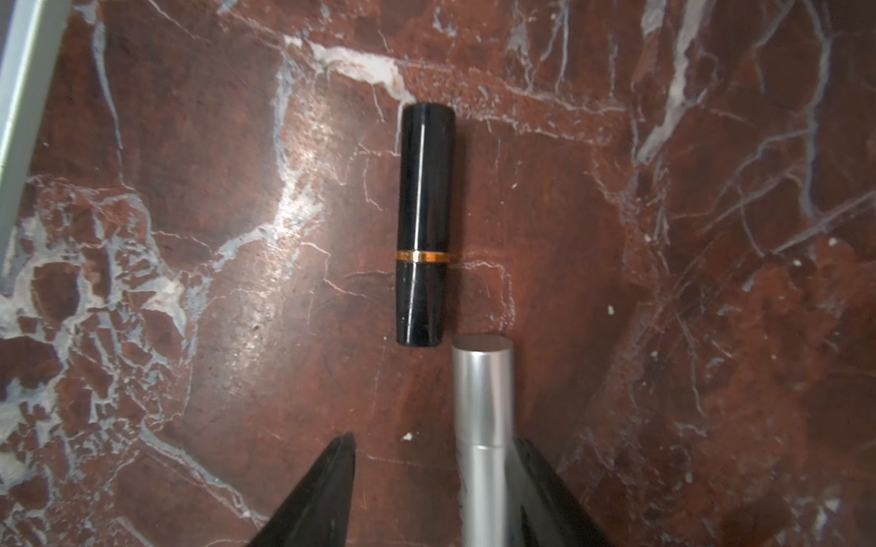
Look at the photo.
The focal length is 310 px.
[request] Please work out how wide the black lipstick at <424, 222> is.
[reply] 0.7 inches.
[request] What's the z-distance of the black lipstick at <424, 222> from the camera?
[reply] 4.2 inches.
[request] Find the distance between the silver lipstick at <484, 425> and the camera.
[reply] 4.3 inches.
